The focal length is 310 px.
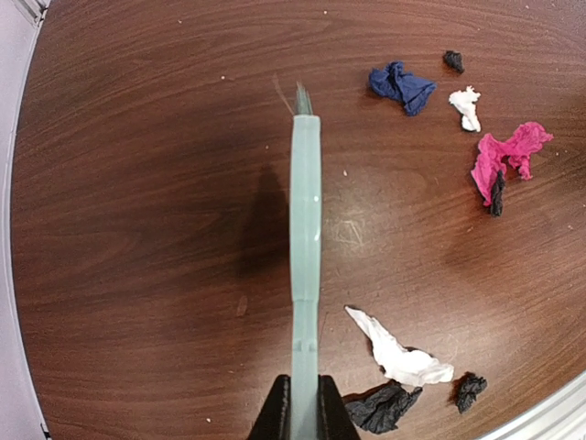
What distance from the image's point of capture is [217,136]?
0.263 meters

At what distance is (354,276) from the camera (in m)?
0.250

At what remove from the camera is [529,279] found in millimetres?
257

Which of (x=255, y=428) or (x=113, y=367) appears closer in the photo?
(x=255, y=428)

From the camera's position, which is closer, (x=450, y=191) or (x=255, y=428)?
(x=255, y=428)

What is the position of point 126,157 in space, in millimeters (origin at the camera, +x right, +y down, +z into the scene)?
(-166, -68, 257)

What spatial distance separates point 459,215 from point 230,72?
0.855 feet

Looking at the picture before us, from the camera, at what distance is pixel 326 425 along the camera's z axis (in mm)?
66

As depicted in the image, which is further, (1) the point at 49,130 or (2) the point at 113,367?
(1) the point at 49,130

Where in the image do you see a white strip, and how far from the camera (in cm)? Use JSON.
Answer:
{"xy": [396, 353], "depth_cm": 23.2}

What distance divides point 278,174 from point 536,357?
0.327 m

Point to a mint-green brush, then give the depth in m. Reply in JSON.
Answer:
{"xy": [305, 229], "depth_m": 0.097}

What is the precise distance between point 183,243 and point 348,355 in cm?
16.7

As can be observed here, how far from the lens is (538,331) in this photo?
249 mm

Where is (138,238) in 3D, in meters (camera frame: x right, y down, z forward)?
(-0.143, 0.009, 0.246)

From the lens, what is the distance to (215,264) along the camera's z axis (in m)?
0.246

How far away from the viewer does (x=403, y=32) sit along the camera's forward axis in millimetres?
294

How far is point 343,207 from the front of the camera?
0.258 meters

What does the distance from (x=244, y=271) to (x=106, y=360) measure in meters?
0.159
